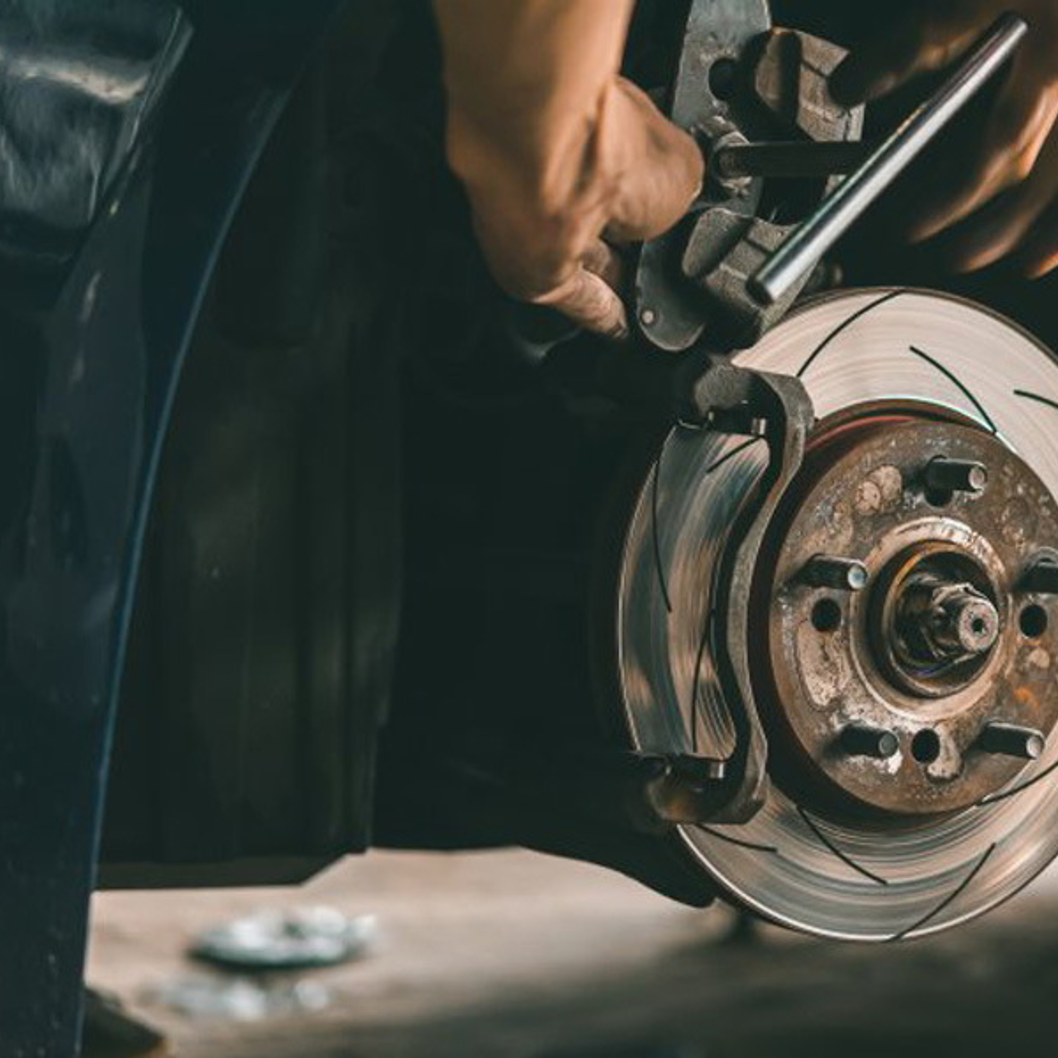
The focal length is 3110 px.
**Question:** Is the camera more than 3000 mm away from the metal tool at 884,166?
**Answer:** No

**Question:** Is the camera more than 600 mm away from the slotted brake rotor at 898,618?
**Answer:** Yes

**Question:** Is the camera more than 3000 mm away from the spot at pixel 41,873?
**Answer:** No

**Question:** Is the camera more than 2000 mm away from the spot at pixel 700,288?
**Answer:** No

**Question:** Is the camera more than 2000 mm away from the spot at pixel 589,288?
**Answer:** No

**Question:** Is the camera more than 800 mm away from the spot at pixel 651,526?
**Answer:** Yes

